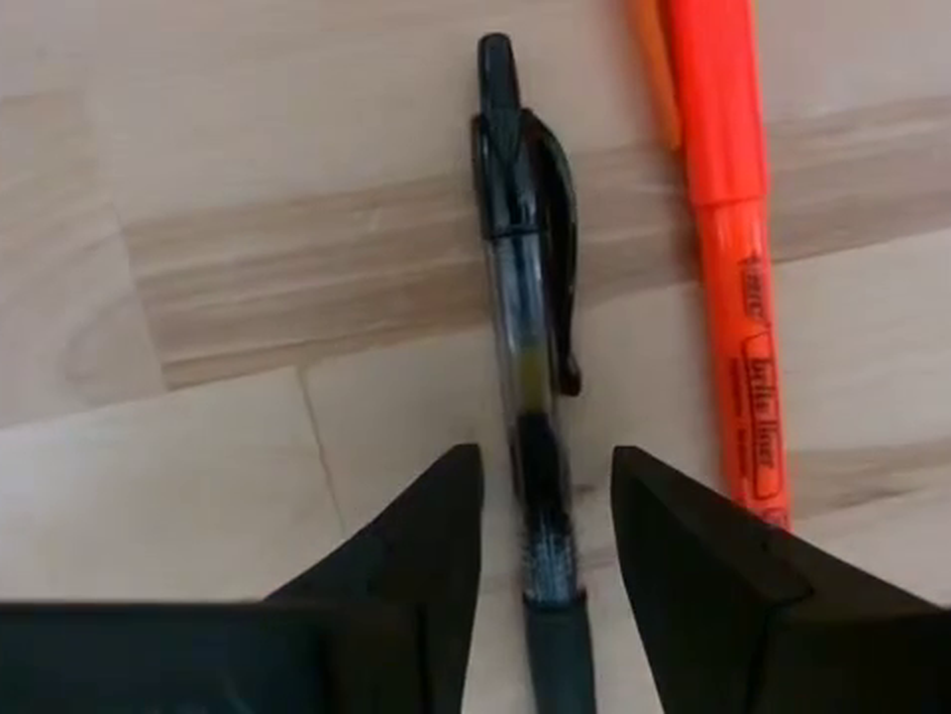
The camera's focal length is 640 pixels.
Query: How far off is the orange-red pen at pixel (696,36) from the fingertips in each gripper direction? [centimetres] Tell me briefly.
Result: That's 1.7 centimeters to the right, 6.6 centimeters up and 0.7 centimeters back.
